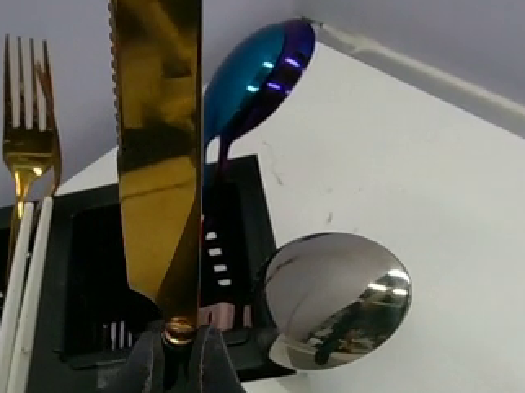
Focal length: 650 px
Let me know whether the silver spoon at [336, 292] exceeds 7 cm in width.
no

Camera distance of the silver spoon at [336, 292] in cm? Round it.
19 cm

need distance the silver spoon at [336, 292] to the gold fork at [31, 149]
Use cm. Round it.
15 cm

